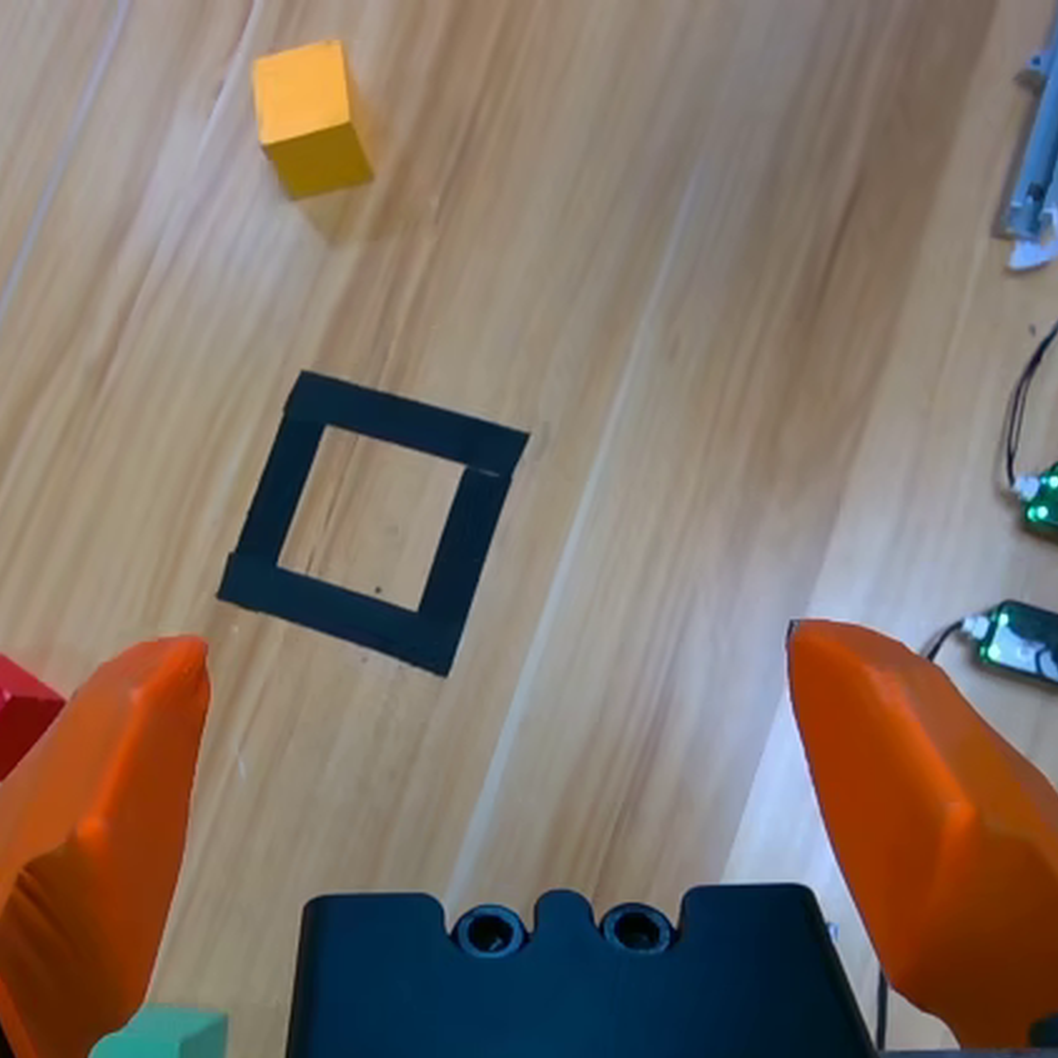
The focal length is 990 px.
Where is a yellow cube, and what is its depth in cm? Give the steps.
Position in the image: (307, 101)
Edge pixels: (259, 132), (356, 109)
Span in the image = √((356 − 259)² + (132 − 109)²) = 100 px
Physical span ≈ 4.0 cm
Distance from the camera = focal length × physical span / span in the image = 990 × 4.0 / 100 = 39.6 cm
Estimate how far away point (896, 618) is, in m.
0.35
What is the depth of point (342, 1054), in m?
0.07
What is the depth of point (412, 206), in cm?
41.7
